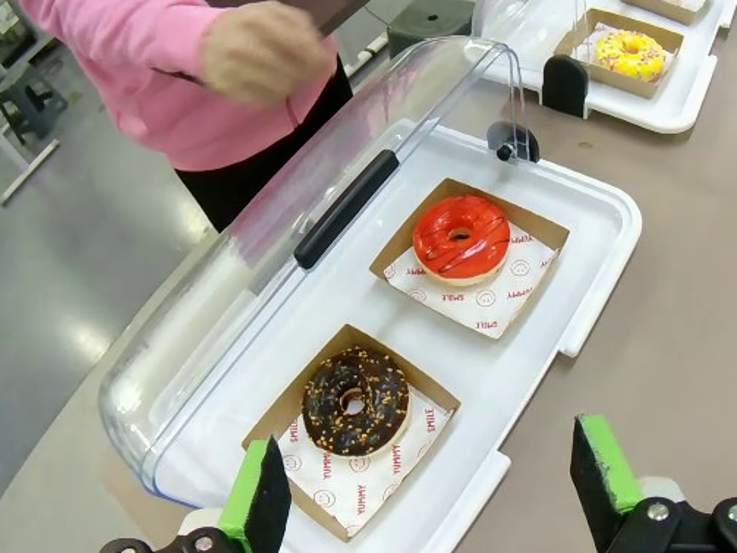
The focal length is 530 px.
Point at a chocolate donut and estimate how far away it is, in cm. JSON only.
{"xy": [358, 376], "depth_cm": 43.0}
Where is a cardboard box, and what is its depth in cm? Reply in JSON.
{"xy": [670, 41], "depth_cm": 61.0}
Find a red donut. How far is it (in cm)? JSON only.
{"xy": [462, 236], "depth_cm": 49.4}
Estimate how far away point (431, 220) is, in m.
0.501
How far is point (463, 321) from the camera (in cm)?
47.4
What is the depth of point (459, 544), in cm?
38.2
